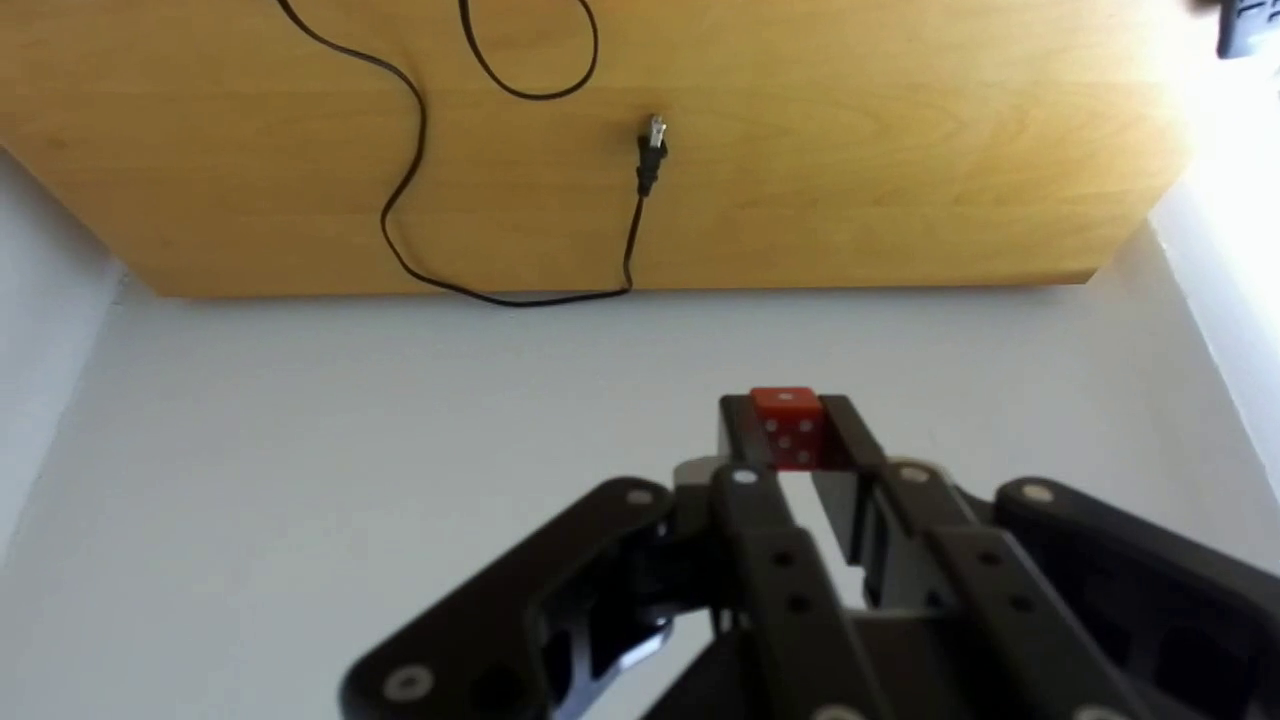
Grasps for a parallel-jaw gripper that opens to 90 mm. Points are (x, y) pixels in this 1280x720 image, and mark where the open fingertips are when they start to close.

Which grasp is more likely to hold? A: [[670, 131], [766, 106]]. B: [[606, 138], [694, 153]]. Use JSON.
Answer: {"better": "B", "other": "misses"}

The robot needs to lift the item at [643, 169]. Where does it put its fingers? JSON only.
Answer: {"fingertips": [[622, 141], [674, 155]]}

